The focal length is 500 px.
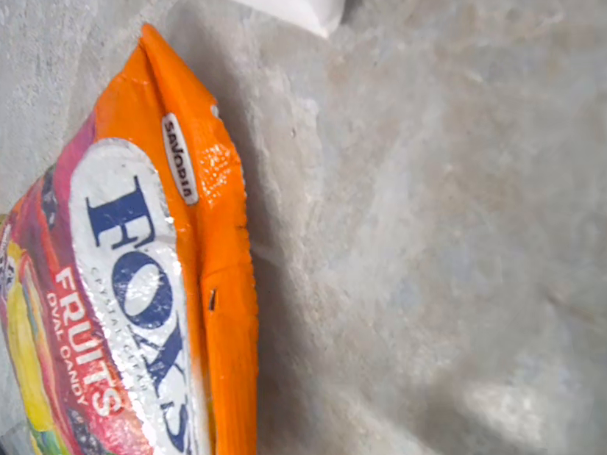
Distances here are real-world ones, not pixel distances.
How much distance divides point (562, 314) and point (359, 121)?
0.054m

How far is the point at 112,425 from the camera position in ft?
0.483

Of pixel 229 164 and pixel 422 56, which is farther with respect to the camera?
pixel 229 164

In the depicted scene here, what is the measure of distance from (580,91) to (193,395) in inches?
4.08

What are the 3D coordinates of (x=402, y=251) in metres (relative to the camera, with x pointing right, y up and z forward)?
(0.021, -0.005, 0.104)

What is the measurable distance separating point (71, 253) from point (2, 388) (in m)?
0.261

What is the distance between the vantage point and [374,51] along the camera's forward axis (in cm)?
10.5

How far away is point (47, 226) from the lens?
0.162m

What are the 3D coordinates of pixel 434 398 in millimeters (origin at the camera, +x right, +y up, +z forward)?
(28, -35, 101)

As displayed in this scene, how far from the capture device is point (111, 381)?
145mm

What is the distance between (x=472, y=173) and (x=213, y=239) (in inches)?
2.52

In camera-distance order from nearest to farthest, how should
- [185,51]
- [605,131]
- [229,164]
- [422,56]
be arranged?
[605,131]
[422,56]
[229,164]
[185,51]

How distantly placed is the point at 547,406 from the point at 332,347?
52mm

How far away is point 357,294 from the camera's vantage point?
0.113m

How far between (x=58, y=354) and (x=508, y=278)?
139 mm

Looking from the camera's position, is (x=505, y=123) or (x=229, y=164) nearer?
(x=505, y=123)

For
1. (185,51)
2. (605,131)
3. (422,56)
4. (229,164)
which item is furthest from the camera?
(185,51)

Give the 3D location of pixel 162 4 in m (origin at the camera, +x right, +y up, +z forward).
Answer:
(-0.040, 0.059, 0.154)

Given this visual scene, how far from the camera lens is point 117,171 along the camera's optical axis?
0.140 m

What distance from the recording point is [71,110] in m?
0.205

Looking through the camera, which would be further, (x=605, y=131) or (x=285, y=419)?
(x=285, y=419)

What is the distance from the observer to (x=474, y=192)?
0.301 feet

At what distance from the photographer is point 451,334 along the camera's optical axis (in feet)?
0.318
